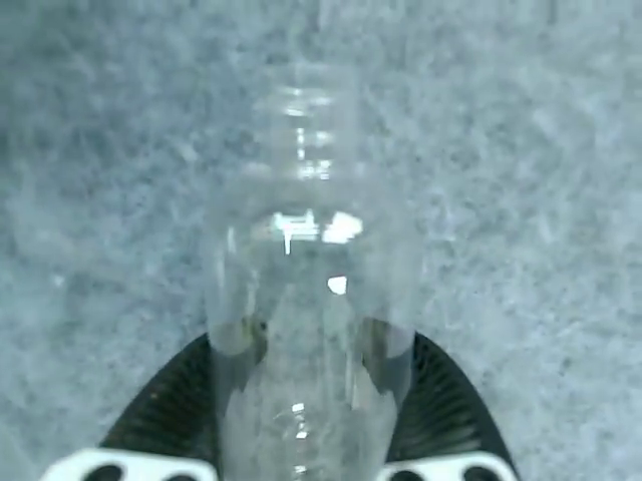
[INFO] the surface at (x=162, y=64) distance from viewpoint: 10.3 centimeters
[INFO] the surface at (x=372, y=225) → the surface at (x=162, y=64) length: 6.0 centimeters
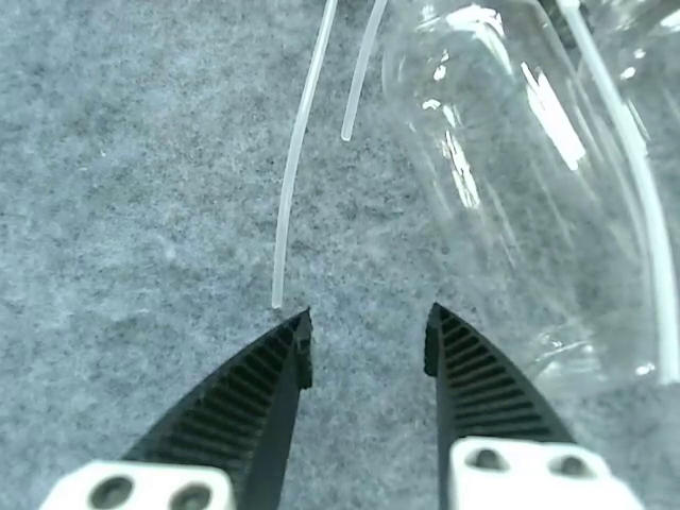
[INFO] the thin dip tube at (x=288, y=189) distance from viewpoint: 14.0 centimeters
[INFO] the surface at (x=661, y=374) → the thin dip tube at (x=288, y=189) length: 11.3 centimeters
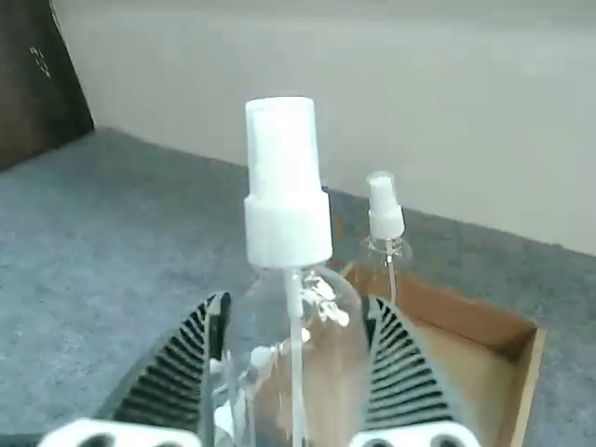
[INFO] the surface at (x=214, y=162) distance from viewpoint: 59.5 centimeters
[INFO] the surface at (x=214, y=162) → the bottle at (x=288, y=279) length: 51.7 centimeters
